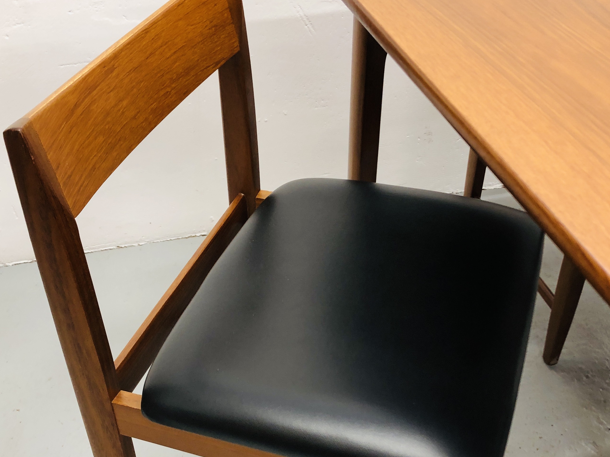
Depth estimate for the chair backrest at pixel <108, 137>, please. 79.8 centimetres.
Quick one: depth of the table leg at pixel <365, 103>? 116.5 centimetres.
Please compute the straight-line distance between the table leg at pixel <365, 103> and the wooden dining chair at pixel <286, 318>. 42.6 centimetres.
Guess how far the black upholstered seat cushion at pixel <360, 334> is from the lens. 86.8 centimetres.
